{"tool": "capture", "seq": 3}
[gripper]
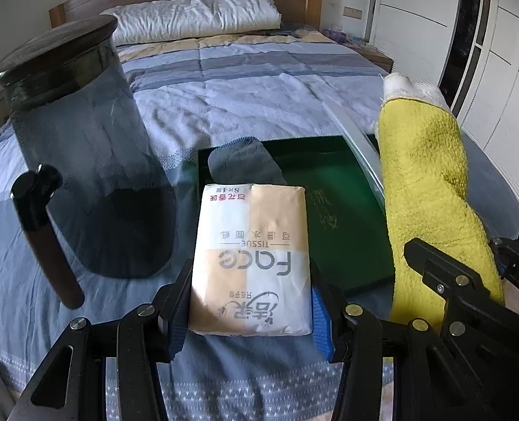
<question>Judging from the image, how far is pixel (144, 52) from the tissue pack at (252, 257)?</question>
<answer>45.5 in</answer>
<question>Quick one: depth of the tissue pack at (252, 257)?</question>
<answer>3.7 in</answer>
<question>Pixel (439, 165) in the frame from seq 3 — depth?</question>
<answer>3.9 in</answer>
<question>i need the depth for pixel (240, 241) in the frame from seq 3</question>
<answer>3.9 in</answer>
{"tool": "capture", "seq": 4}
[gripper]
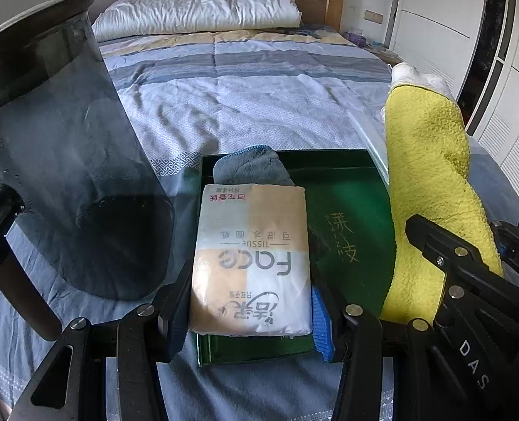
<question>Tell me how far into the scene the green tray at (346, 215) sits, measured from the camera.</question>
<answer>10.5 in</answer>
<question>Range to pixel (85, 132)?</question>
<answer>3.6 in</answer>
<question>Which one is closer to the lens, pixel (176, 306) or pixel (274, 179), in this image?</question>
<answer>pixel (176, 306)</answer>
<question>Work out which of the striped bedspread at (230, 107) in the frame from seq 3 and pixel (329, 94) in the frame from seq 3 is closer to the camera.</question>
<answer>the striped bedspread at (230, 107) in the frame from seq 3</answer>
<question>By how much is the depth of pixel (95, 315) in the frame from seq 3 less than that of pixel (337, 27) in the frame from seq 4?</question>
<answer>39.1 in</answer>
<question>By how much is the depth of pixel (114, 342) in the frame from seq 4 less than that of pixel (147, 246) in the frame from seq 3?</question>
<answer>5.9 in</answer>
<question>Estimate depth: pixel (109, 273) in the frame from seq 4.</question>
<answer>6.4 in</answer>
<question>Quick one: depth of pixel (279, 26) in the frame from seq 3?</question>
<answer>36.2 in</answer>
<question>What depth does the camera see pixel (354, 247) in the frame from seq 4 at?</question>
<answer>9.5 in</answer>
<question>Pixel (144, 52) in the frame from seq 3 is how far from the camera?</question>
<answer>32.1 in</answer>
